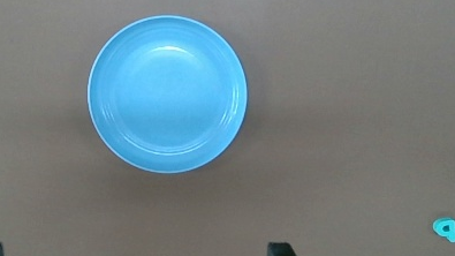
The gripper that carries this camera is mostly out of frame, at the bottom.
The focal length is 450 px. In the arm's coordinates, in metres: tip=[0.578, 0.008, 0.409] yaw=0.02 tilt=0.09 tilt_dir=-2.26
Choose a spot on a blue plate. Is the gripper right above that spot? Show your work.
Blue plate: pixel (167, 93)
Spot straight below the gripper: (175, 82)
Offset right in the picture ≈ -0.010 m
Offset up in the picture ≈ -0.014 m
Picture right, in the arm's axes = (cos(yaw), sin(yaw)) = (cos(0.02), sin(0.02)) = (1.000, 0.020)
Picture up, in the arm's axes = (-sin(yaw), cos(yaw)) = (-0.020, 1.000)
Move = offset right × picture right + offset up × picture up = -0.010 × (1.000, 0.020) + (-0.014) × (-0.020, 1.000) = (-0.010, -0.014) m
Target = tip + move = (0.578, 0.008) + (-0.010, -0.014) = (0.568, -0.006) m
Length of the move = √((-0.010)² + (-0.014)²) = 0.017 m
Lined up (within 0.02 m)? 0.017 < 0.02, so yes
